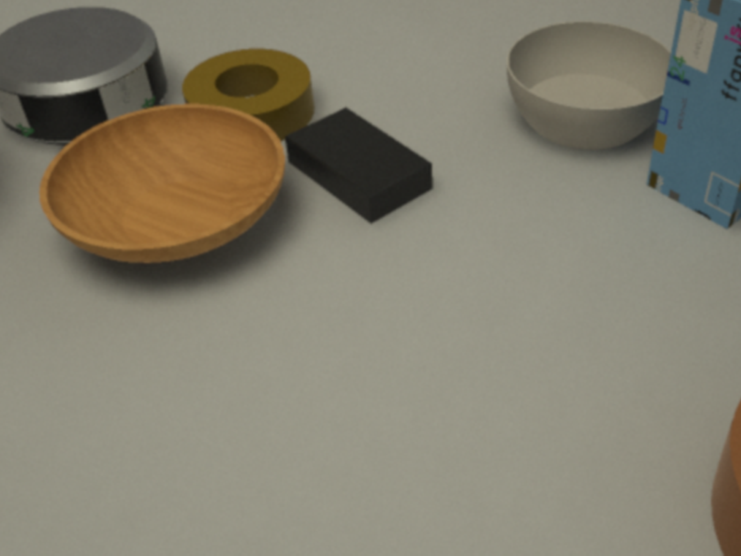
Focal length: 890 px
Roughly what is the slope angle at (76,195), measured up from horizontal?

43°

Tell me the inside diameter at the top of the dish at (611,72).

8.1 centimeters

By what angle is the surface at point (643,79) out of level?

62°

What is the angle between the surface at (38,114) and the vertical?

0°

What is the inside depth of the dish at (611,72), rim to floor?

2.6 centimeters

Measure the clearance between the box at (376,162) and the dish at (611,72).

5.8 centimeters

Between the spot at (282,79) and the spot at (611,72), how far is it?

17.3 centimeters

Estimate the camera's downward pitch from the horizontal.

43°

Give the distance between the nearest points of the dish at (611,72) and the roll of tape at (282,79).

9.9 centimeters

